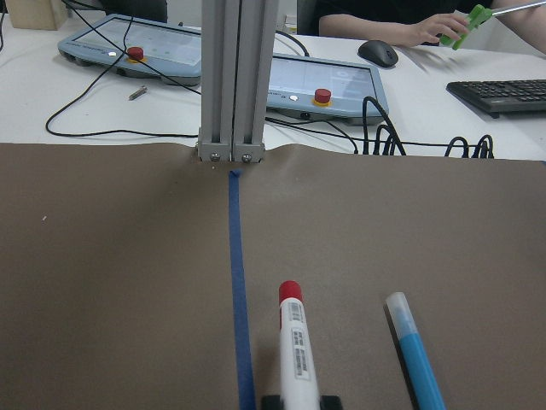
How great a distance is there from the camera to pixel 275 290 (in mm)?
310

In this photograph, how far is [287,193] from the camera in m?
0.400

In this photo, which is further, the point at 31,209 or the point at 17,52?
the point at 17,52

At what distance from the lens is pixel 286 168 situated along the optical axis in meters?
0.428

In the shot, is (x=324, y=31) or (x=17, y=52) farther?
(x=324, y=31)

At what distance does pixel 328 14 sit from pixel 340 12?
0.142 feet

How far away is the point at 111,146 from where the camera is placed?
1.385 feet

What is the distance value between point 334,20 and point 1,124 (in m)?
0.899

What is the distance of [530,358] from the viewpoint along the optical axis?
292 millimetres

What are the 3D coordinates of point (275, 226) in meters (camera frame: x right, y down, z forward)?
(0.002, 0.019, 0.363)

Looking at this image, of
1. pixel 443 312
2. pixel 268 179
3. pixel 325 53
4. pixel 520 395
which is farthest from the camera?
pixel 325 53

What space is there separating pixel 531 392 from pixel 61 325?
0.326m

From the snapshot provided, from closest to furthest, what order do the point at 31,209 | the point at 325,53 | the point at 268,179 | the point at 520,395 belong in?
the point at 520,395 → the point at 31,209 → the point at 268,179 → the point at 325,53

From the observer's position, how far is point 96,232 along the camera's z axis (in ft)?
1.090

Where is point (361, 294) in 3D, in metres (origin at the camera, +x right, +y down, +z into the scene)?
(0.071, 0.070, 0.318)

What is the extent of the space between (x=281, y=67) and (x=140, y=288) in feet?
2.081

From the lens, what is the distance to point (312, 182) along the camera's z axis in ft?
1.370

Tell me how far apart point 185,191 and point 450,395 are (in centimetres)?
27.5

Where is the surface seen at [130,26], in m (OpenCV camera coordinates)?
(-0.317, -0.402, 0.881)

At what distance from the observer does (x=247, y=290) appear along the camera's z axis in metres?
0.307

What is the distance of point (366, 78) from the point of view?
82.1 cm

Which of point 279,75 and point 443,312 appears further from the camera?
point 279,75

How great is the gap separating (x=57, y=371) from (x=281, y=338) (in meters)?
0.155
